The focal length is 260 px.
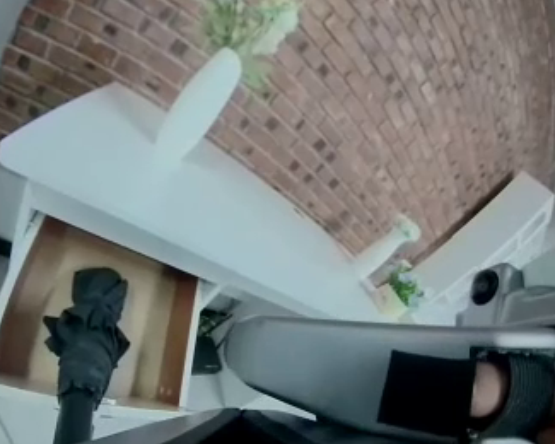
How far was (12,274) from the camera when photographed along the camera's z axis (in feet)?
0.72

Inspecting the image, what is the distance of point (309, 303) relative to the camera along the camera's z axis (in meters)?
0.43

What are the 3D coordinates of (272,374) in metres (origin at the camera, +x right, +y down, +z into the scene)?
(0.000, 0.042, 0.064)

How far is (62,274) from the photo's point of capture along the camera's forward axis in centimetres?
33.9

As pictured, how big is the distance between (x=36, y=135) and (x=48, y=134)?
0.81 inches

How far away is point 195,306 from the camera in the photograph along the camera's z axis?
1.353 ft

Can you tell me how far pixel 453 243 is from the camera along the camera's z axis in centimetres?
162.2

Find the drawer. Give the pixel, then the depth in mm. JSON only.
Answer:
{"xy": [23, 328], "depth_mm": 252}

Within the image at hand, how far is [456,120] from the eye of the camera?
3.674ft

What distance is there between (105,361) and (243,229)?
0.30 metres

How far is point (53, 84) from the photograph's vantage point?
1.757 feet

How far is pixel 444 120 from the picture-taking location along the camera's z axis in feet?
3.62

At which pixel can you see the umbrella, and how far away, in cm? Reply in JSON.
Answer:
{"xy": [91, 330], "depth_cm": 21.8}

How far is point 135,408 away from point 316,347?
304 mm

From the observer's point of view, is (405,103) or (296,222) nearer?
(296,222)

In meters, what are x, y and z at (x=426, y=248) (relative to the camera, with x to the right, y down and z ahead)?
(1.050, 0.149, 1.745)

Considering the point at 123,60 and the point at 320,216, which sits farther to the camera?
the point at 320,216

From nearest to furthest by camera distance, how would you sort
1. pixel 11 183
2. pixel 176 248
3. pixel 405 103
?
pixel 176 248
pixel 11 183
pixel 405 103

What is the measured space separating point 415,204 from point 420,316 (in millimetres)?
753
